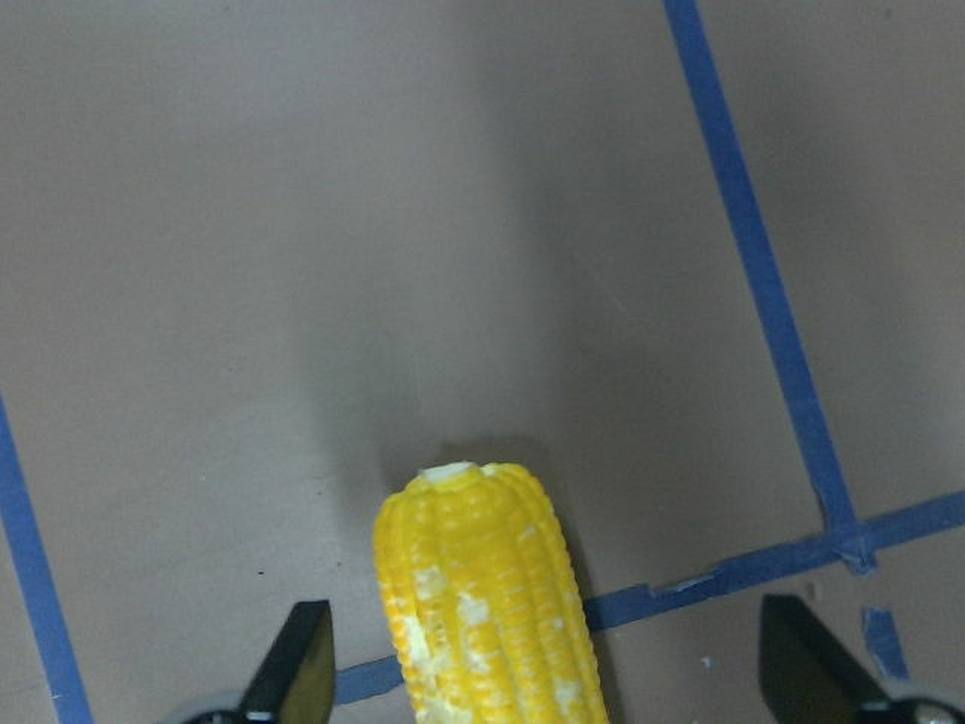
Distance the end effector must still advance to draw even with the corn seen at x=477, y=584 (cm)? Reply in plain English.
Along the tool axis, the corn seen at x=477, y=584 sits beyond the tool tip by 0.7 centimeters.
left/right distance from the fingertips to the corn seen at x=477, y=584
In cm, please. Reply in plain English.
Centering the tool tip on the corn seen at x=477, y=584 calls for a sideways translation of 1.5 centimeters left.
